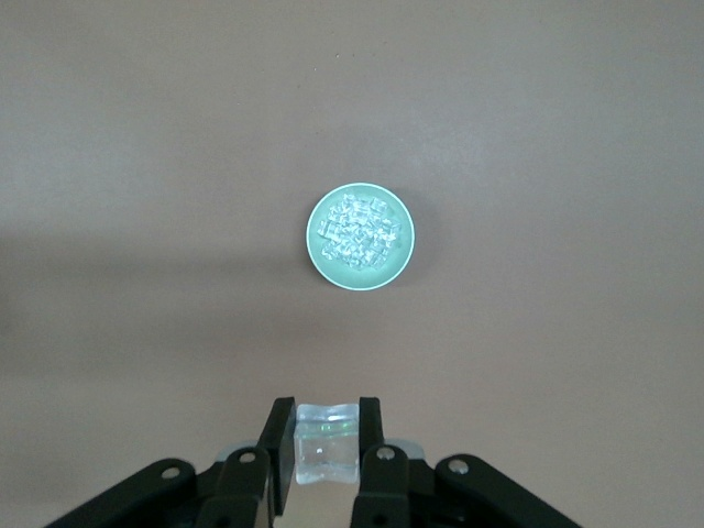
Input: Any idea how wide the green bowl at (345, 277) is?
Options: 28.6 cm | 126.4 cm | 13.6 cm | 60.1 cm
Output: 13.6 cm
